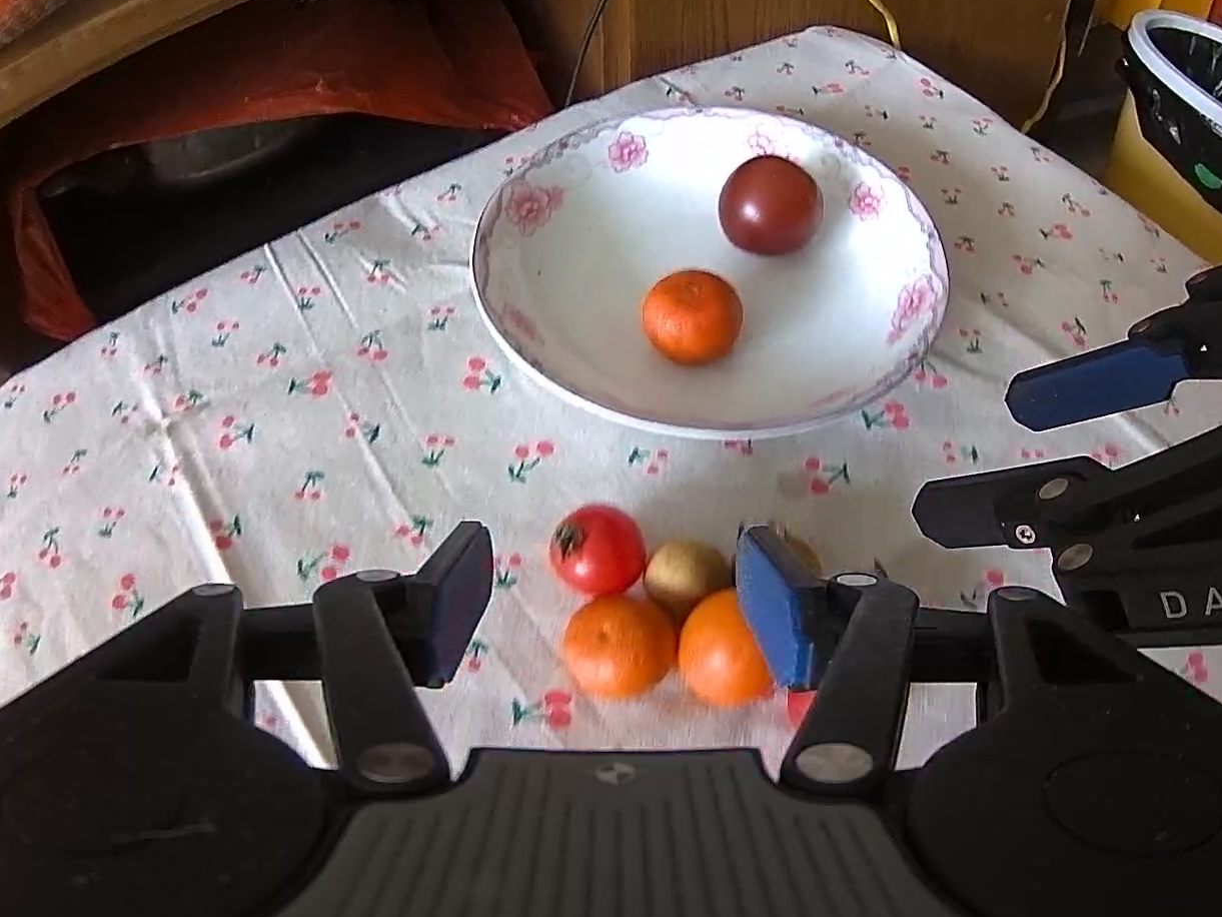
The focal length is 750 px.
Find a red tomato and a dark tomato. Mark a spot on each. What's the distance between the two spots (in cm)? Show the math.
Red tomato: at (599, 551), depth ≈ 20.0 cm
Dark tomato: at (772, 207), depth ≈ 27.2 cm
Offset in the image plane ≈ 12.7 cm
Depth offset = 27.2 - 20.0 = 7.2 cm
Straight-line distance = √(offset in the image plane² + depth offset²) = √(12.7² + 7.2²) = 14.6 cm
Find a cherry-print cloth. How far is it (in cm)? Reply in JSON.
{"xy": [299, 415], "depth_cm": 25.6}
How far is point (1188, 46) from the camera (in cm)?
50.5
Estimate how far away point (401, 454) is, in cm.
24.8
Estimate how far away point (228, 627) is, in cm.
7.5
